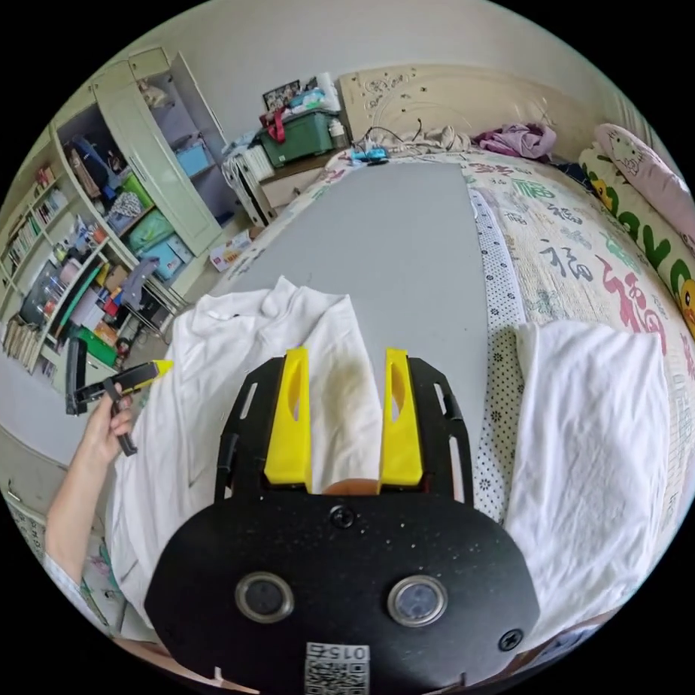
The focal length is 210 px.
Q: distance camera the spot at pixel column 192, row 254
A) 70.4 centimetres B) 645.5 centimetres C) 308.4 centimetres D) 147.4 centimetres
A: D
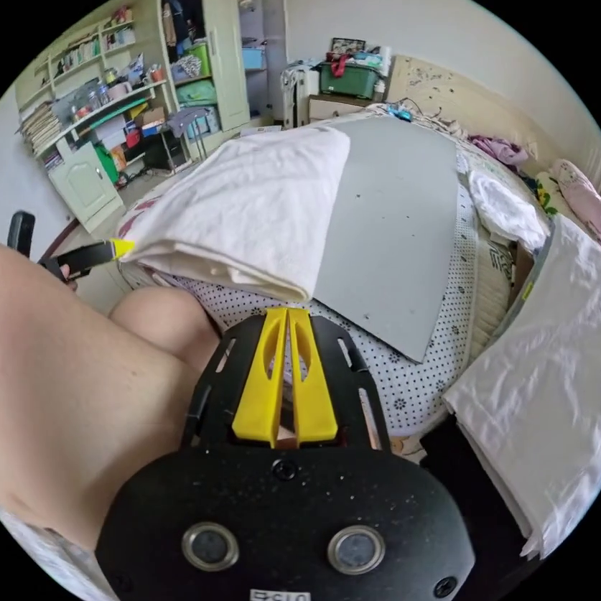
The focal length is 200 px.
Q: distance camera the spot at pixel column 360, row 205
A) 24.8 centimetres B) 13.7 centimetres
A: A
